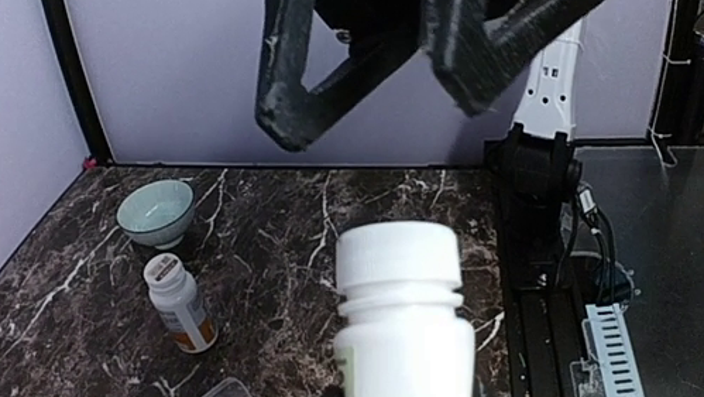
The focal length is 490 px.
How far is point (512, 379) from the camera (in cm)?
41.2
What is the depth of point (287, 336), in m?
0.469
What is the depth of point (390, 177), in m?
0.703
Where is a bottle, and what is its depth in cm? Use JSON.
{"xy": [405, 351], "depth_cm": 7.9}
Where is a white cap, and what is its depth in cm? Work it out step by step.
Location: (402, 250)
Opposite edges: (336, 259), (459, 253)
Size in the image = sqrt((459 - 336)^2 + (259 - 253)^2) = 123 px
True size: about 2.4 cm
Distance = focal length * true size / size in the image = 490 * 2.4 / 123 = 9.6 cm
